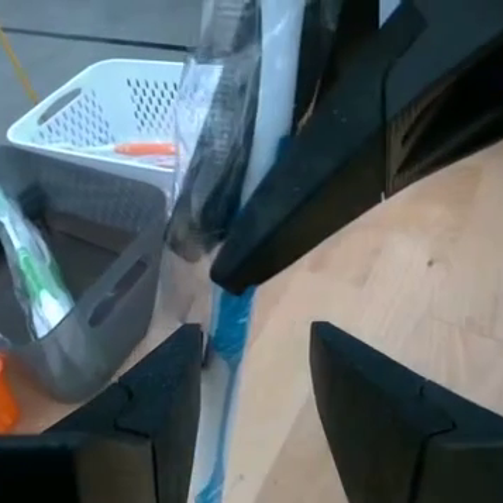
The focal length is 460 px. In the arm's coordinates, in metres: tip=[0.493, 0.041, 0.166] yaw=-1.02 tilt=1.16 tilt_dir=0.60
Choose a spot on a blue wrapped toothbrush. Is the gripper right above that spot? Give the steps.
Blue wrapped toothbrush: pixel (227, 338)
Where the gripper would land: (251, 337)
Offset right in the image ~ -0.005 m
Offset up in the image ~ -0.010 m
Image right, in the arm's axes = (cos(yaw), sin(yaw)) = (cos(-1.02), sin(-1.02)) = (0.523, -0.852)
Image up, in the arm's axes = (-sin(yaw), cos(yaw)) = (0.852, 0.523)
Move = offset right * image right + offset up * image up = -0.005 * (0.523, -0.852) + (-0.010) * (0.852, 0.523) = (-0.011, -0.001) m
Goal = tip + move = (0.493, 0.041) + (-0.011, -0.001) = (0.482, 0.040) m
Length of the move = sqrt((-0.011)**2 + (-0.001)**2) = 0.011 m
Lined up (within 0.02 m)? 0.011 < 0.02, so yes
